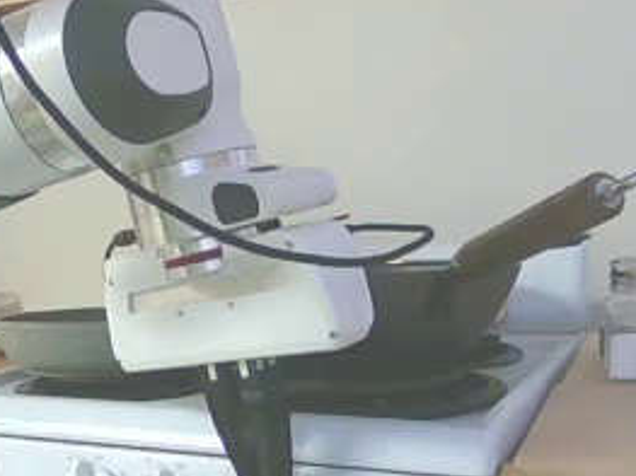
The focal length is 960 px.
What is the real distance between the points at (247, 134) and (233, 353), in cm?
13.4
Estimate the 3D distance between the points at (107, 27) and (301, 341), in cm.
20.1
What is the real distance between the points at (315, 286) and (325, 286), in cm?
0.5
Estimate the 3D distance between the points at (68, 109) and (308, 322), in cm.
17.6
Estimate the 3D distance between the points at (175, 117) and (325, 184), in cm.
10.1
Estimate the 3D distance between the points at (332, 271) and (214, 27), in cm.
16.4
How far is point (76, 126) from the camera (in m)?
0.486
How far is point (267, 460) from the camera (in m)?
0.598
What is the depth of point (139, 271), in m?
0.630
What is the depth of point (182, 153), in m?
0.558
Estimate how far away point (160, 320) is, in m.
0.627
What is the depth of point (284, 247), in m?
0.533
